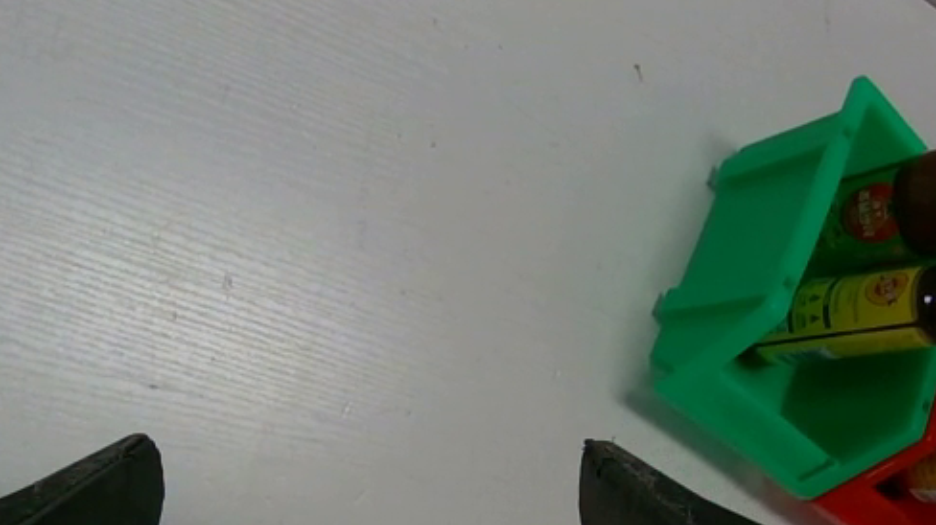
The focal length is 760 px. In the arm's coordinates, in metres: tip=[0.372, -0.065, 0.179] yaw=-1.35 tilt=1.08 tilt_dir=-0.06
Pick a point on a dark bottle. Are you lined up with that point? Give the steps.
Dark bottle: pixel (913, 305)
Where the gripper would land if lowered straight down: (193, 458)
Error right in the image ≈ 0.292 m
Error up in the image ≈ 0.067 m
Image right, in the arm's axes = (cos(yaw), sin(yaw)) = (cos(-1.35), sin(-1.35)) = (0.219, -0.976)
Image up, in the arm's axes = (-sin(yaw), cos(yaw)) = (0.976, 0.219)
Move = error right · image right + error up · image up = 0.292 · (0.219, -0.976) + 0.067 · (0.976, 0.219) = (0.129, -0.270) m
New position = tip + move = (0.372, -0.065) + (0.129, -0.270) = (0.501, -0.335) m
Length of the move = √(0.129² + (-0.270)²) = 0.299 m
Lined up (within 0.02 m)? 0.299 ≥ 0.02, so no
